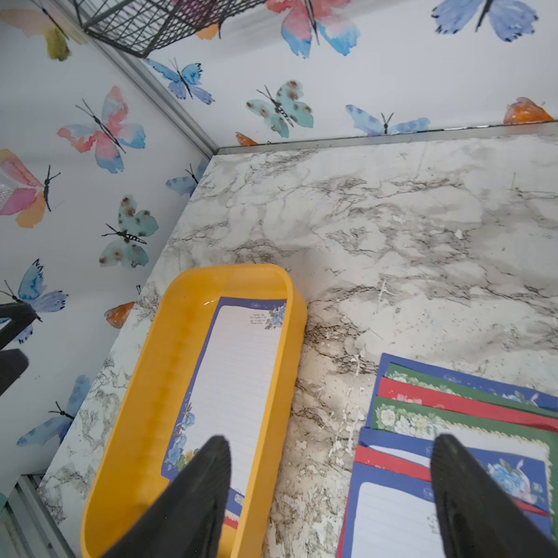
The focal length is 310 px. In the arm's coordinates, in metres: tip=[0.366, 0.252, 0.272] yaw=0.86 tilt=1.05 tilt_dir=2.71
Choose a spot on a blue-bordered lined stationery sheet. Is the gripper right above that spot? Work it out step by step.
Blue-bordered lined stationery sheet: pixel (225, 401)
Spot straight below the gripper: (441, 465)
Error right in the picture ≈ -0.273 m
Error up in the picture ≈ 0.071 m
Picture right, in the arm's axes = (cos(yaw), sin(yaw)) = (cos(0.86), sin(0.86)) = (0.652, 0.758)
Picture up, in the arm's axes = (-sin(yaw), cos(yaw)) = (-0.758, 0.652)
Move = error right × picture right + error up × picture up = -0.273 × (0.652, 0.758) + 0.071 × (-0.758, 0.652) = (-0.232, -0.161) m
New position = tip + move = (0.366, 0.252) + (-0.232, -0.161) = (0.134, 0.091) m
Distance to move = √((-0.232)² + (-0.161)²) = 0.282 m
Lined up (within 0.02 m)? 0.282 ≥ 0.02, so no
